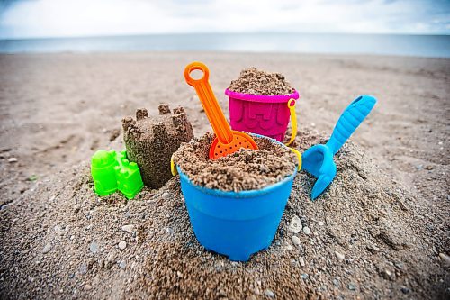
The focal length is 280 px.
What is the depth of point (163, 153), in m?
0.44
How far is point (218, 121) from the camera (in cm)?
38.4
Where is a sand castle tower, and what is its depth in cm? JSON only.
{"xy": [156, 141], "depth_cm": 42.9}
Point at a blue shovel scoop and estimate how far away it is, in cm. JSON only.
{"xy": [337, 139], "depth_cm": 45.5}
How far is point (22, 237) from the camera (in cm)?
44.2
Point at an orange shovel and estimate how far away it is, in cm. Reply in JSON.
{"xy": [216, 116], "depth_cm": 38.2}
